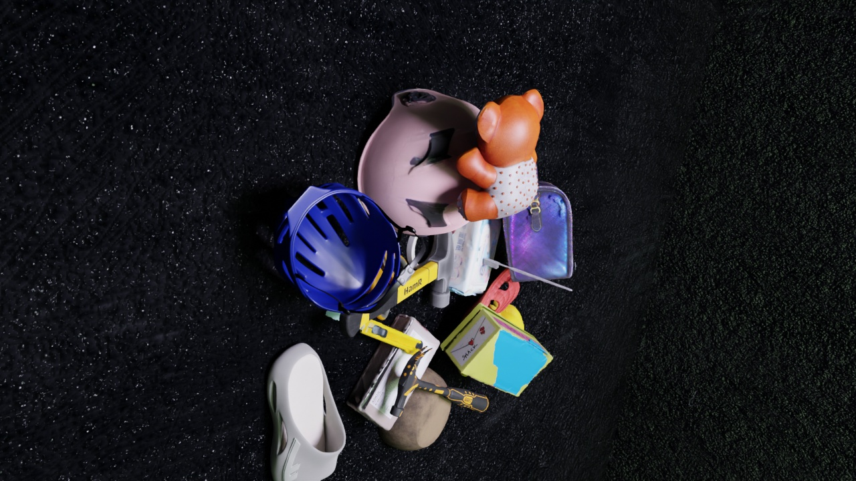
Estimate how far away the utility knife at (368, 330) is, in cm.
98.3
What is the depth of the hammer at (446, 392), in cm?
112.0
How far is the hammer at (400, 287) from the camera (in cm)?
98.7
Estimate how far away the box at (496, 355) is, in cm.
121.5
